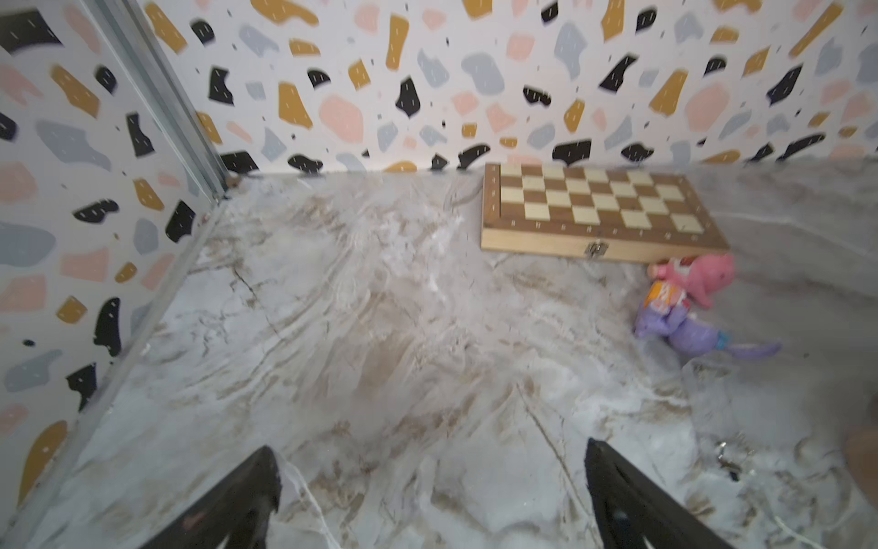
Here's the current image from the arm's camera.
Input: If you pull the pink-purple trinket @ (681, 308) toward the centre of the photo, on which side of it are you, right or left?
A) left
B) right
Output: A
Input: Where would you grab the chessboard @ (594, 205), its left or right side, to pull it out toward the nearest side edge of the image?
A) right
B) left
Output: A
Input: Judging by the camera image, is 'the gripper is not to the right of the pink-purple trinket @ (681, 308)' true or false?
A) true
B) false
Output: A
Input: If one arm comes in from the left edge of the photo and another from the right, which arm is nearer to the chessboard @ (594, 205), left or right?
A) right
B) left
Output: A
